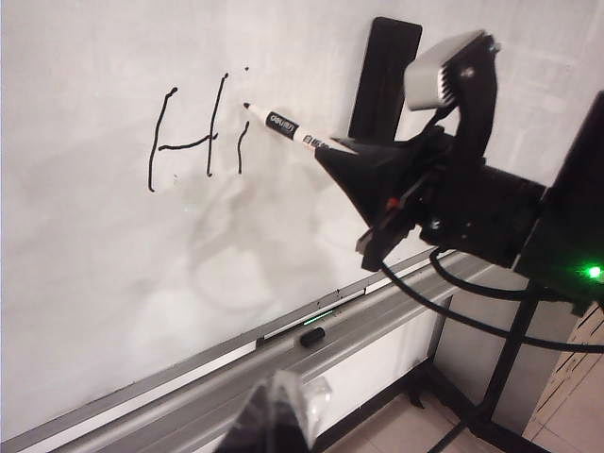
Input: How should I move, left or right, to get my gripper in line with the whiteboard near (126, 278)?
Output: Compared with the jaws, the whiteboard is off to the left.
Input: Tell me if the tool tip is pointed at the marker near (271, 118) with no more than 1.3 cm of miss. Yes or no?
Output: No.
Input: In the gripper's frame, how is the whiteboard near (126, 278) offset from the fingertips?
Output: The fingertips will meet the whiteboard near (126, 278) after a gripper-frame move of 14.6 cm to the left, 13.3 cm down and 22.9 cm forward.
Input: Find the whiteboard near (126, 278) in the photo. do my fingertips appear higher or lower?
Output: In the photo, the fingertips appear lower than the whiteboard near (126, 278).
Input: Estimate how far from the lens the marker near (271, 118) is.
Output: In camera coordinates, the marker near (271, 118) has a depth of 34.2 cm.
